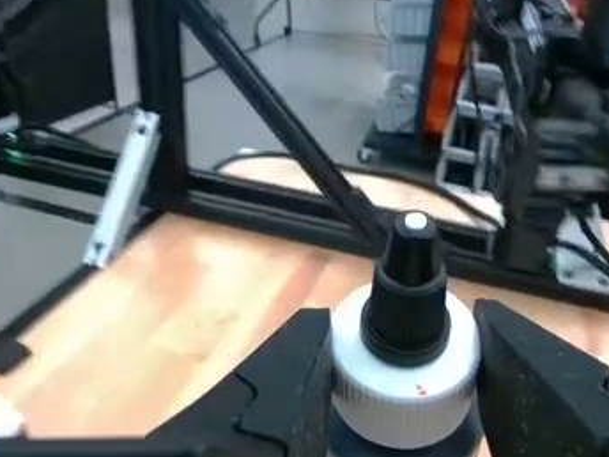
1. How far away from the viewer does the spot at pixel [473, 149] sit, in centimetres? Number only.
211
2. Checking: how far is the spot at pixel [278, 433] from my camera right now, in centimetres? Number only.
6
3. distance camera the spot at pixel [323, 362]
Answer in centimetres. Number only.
9
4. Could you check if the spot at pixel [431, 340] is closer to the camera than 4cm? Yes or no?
No
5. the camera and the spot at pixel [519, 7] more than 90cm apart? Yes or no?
No
